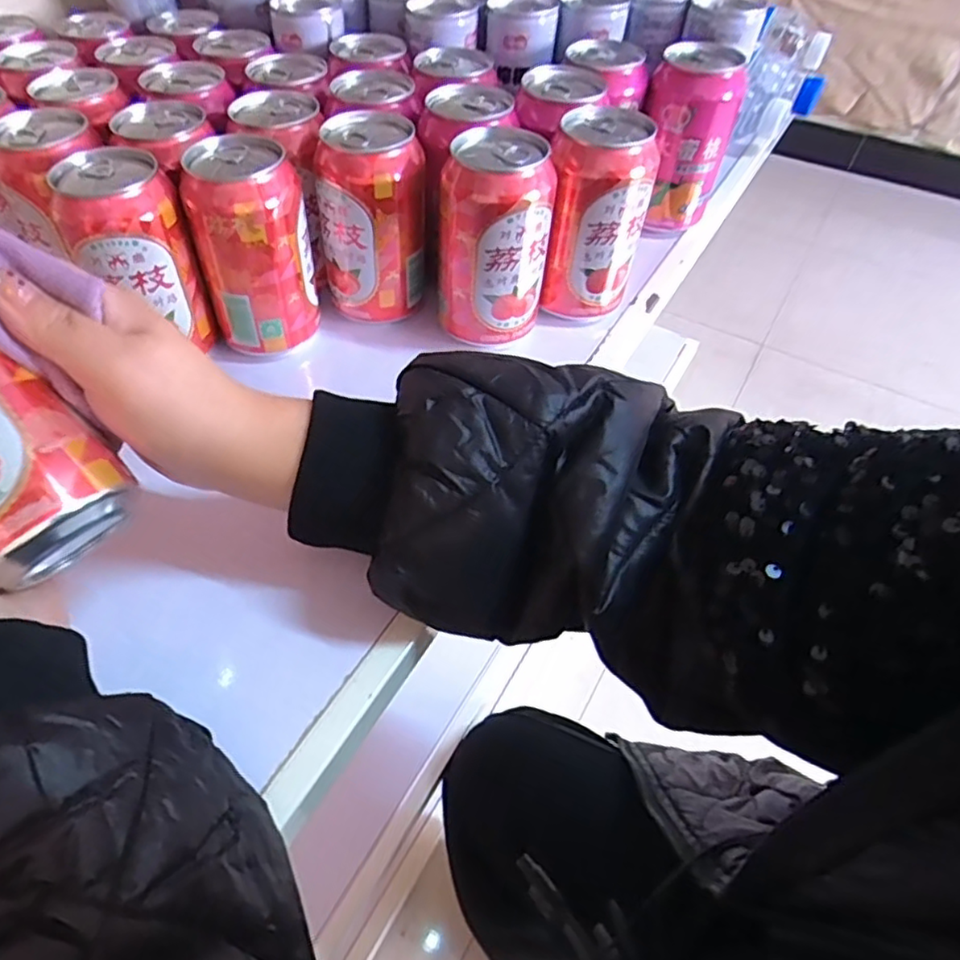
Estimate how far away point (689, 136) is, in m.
0.439
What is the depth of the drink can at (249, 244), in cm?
37.5
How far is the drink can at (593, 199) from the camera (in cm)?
39.7
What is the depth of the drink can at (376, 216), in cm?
39.5
